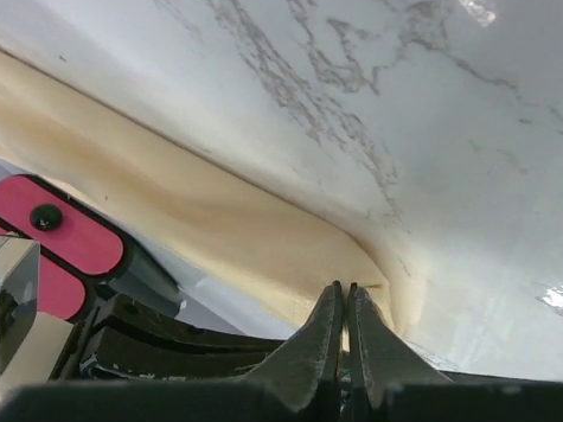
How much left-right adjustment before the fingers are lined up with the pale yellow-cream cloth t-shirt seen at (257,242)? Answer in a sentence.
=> The TCP must translate sideways to align with the pale yellow-cream cloth t-shirt seen at (257,242), by 3.4 centimeters to the left.
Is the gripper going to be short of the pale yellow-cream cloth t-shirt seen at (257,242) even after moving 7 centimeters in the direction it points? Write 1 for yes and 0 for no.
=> 0
